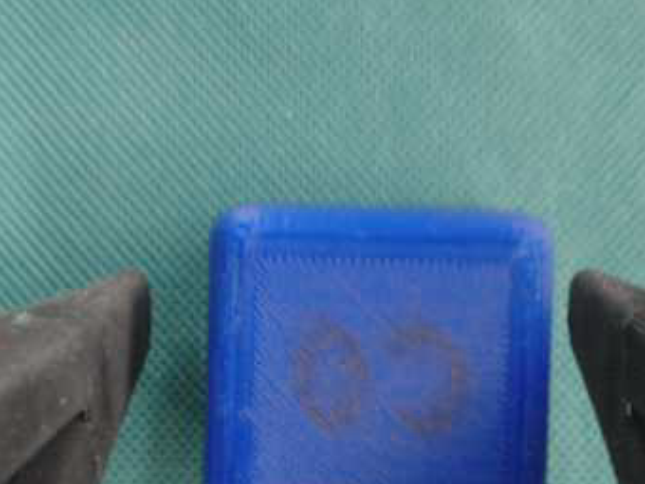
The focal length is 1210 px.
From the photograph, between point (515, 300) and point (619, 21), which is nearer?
point (515, 300)

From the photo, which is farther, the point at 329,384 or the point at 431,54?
the point at 431,54

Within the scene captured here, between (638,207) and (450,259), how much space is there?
1.82 inches

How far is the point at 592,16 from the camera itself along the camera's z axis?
0.170 metres

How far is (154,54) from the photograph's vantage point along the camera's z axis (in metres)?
0.171

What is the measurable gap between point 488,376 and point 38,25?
0.082 meters

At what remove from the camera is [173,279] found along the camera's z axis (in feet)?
0.560

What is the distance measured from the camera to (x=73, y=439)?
0.463 feet

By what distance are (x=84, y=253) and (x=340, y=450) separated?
2.14 inches

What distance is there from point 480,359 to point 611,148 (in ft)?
0.160

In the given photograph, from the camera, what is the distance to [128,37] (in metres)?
0.171

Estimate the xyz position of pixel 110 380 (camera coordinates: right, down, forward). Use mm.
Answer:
(-26, 17, 151)

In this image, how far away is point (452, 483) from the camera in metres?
0.136

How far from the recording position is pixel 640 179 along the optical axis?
0.170m

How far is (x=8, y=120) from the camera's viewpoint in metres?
0.171

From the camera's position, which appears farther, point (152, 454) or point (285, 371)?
point (152, 454)

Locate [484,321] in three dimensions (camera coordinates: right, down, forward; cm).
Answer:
(1.8, 0.9, 13.6)

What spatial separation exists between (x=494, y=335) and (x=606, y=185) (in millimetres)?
44

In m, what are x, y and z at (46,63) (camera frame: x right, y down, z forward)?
(-0.039, -0.025, 0.171)

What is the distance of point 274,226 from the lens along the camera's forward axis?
13.7 cm

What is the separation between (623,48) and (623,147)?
1.4 cm
